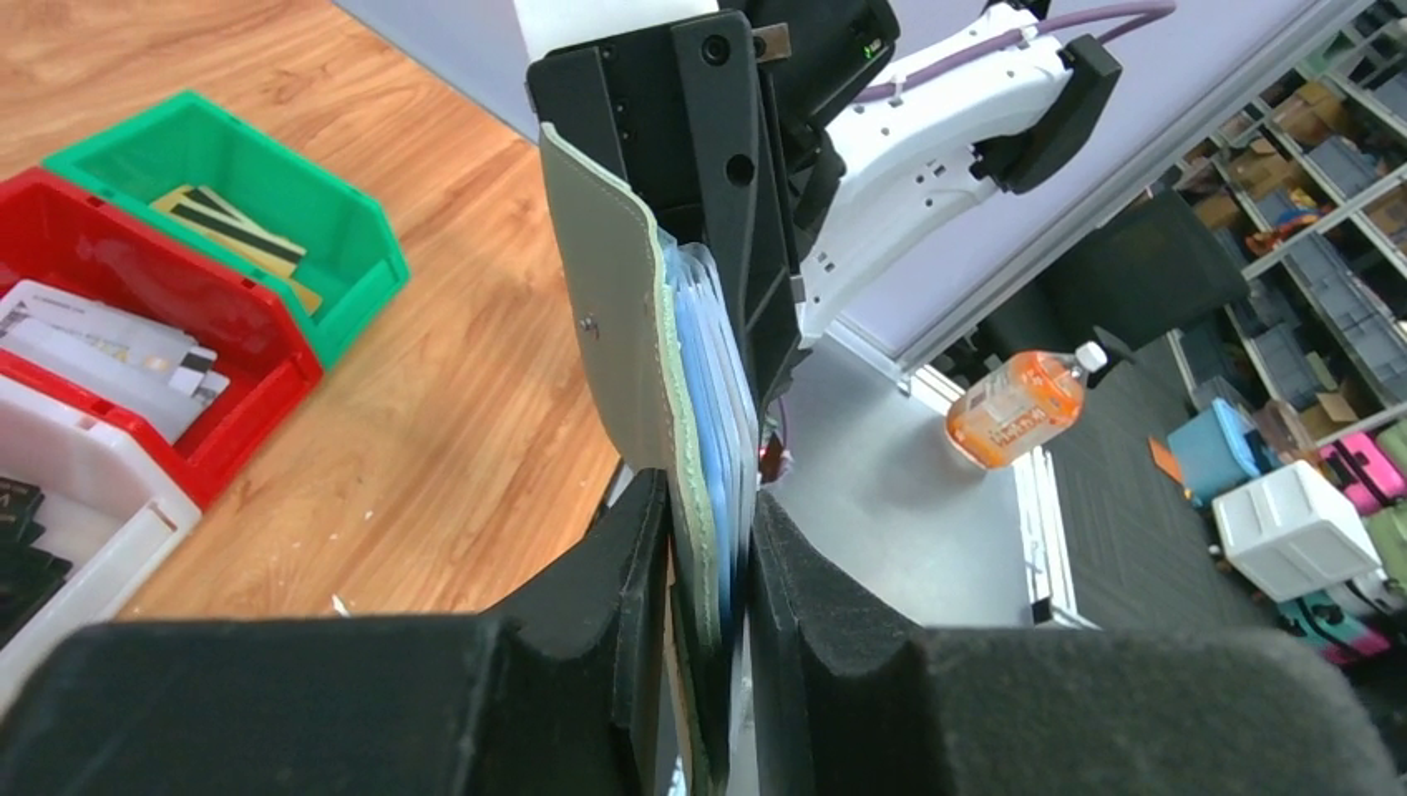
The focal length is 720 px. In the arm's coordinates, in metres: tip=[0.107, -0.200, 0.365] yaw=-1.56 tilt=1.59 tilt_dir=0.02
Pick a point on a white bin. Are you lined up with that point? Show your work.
White bin: pixel (102, 531)
Where the gripper would land if lowered vertically: below the image
Gap right in the image: about -0.178 m
Gap up in the image: about 0.108 m
Image right, in the arm's axes = (cos(yaw), sin(yaw)) = (cos(-1.56), sin(-1.56)) = (0.011, -1.000)
Image up, in the arm's axes = (-sin(yaw), cos(yaw)) = (1.000, 0.011)
Move = gap right * image right + gap up * image up = -0.178 * (0.011, -1.000) + 0.108 * (1.000, 0.011) = (0.106, 0.179) m
New position = tip + move = (0.107, -0.200) + (0.106, 0.179) = (0.213, -0.021) m
Length of the move = sqrt(0.106^2 + 0.179^2) = 0.208 m
Lined up (within 0.02 m)? 0.208 >= 0.02, so no
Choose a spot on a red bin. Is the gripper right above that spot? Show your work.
Red bin: pixel (251, 400)
Where the gripper would land if lowered vertically: below the image
Gap right in the image: about -0.141 m
Gap up in the image: about 0.191 m
Image right, in the arm's axes = (cos(yaw), sin(yaw)) = (cos(-1.56), sin(-1.56)) = (0.011, -1.000)
Image up, in the arm's axes = (-sin(yaw), cos(yaw)) = (1.000, 0.011)
Move = gap right * image right + gap up * image up = -0.141 * (0.011, -1.000) + 0.191 * (1.000, 0.011) = (0.189, 0.143) m
New position = tip + move = (0.107, -0.200) + (0.189, 0.143) = (0.296, -0.057) m
Length of the move = sqrt(0.189^2 + 0.143^2) = 0.237 m
Lined up (within 0.02 m)? 0.237 >= 0.02, so no
